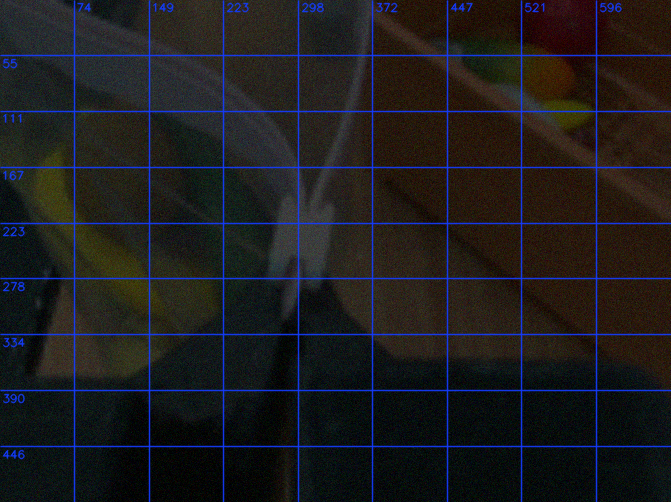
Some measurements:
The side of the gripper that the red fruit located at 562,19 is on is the right.
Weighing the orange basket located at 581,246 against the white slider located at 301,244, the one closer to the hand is the white slider.
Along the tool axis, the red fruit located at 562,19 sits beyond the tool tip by 347 mm.
